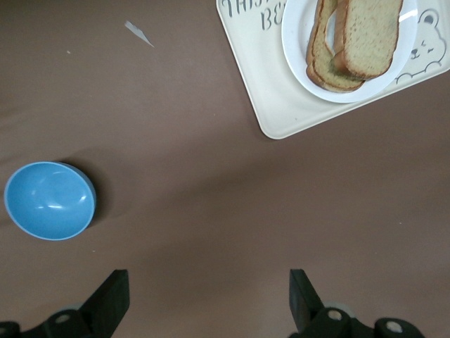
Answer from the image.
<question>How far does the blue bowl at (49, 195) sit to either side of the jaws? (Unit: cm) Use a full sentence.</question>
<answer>The TCP must translate sideways to align with the blue bowl at (49, 195), by 29.9 centimeters to the left.</answer>
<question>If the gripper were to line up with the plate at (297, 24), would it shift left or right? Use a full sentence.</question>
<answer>Horizontally, the plate at (297, 24) is offset from the gripper to the right.</answer>
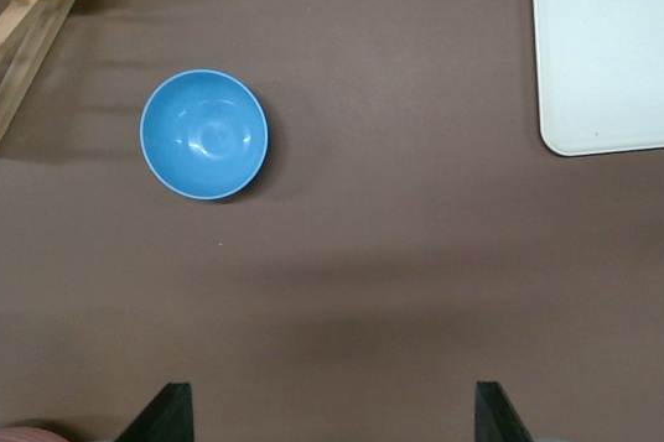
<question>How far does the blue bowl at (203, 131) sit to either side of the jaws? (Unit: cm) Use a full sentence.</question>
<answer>The TCP must translate sideways to align with the blue bowl at (203, 131), by 17.2 centimeters to the left.</answer>
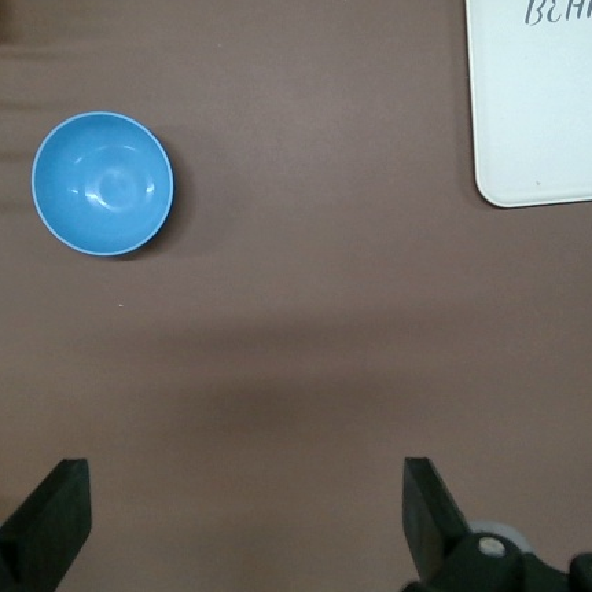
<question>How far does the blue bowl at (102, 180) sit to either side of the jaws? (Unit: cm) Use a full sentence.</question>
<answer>The TCP must translate sideways to align with the blue bowl at (102, 180), by 17.2 centimeters to the left.</answer>
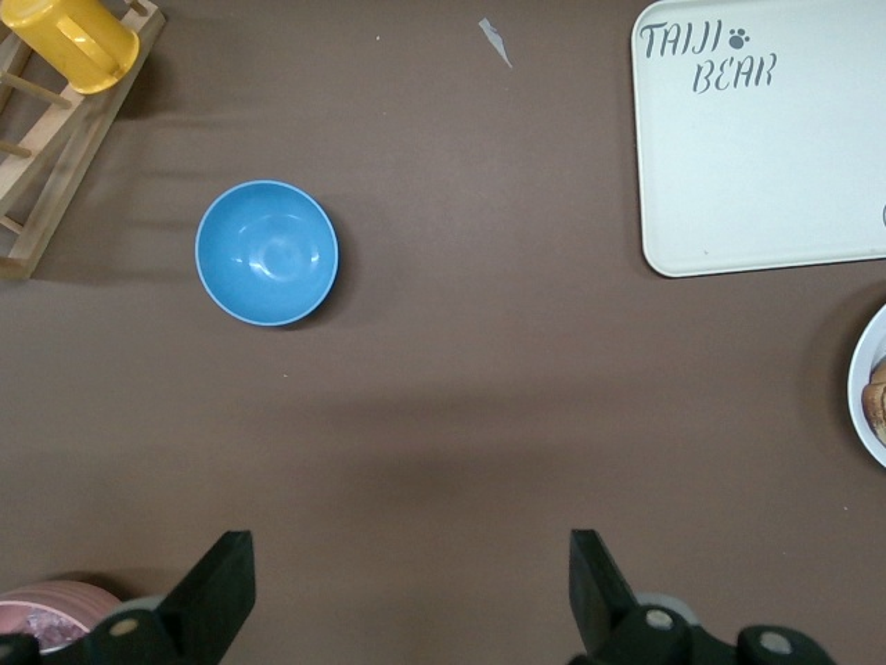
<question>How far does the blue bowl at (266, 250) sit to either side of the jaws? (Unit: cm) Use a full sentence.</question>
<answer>The TCP must translate sideways to align with the blue bowl at (266, 250), by 17.2 centimeters to the left.</answer>
